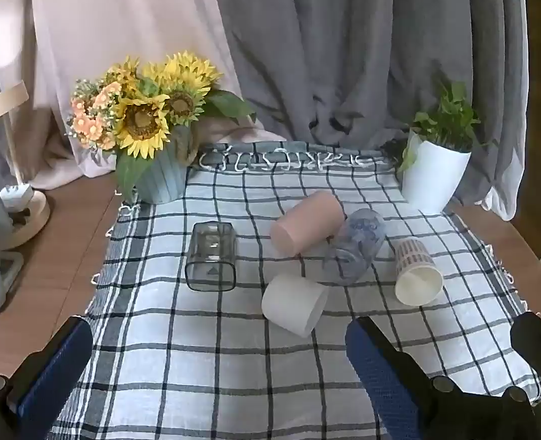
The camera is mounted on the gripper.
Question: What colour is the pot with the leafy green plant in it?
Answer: White

Question: What depth would a depth sensor at the camera report for the pink plastic cup at (x=306, y=222) (millimeters)?
Answer: 463 mm

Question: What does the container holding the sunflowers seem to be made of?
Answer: It seems to be made of metal.

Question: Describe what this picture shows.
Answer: Five cups lie on a checked cloth on a table, with flowers, a potted plant and curtains behind them and dark gripper parts at the lower edges.

